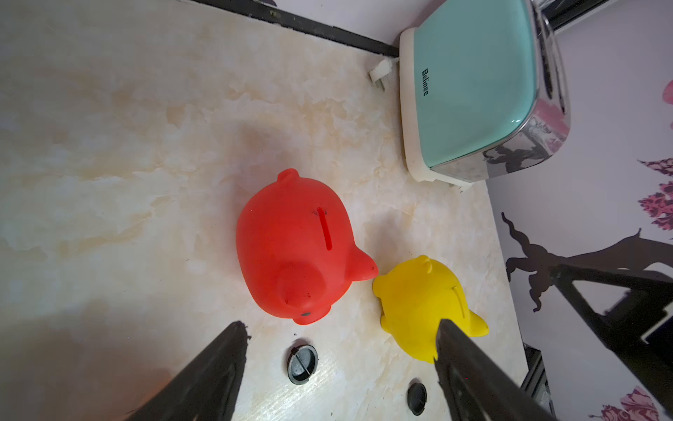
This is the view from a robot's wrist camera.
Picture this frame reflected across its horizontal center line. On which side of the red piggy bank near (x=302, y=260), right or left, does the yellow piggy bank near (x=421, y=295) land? right
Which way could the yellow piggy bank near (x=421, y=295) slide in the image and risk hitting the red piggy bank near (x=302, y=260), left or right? left
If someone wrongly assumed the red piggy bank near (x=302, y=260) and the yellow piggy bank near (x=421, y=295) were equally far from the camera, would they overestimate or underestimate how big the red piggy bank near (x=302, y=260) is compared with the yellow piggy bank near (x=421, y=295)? overestimate
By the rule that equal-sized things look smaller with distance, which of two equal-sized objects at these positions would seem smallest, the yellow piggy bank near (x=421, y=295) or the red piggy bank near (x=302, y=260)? the yellow piggy bank
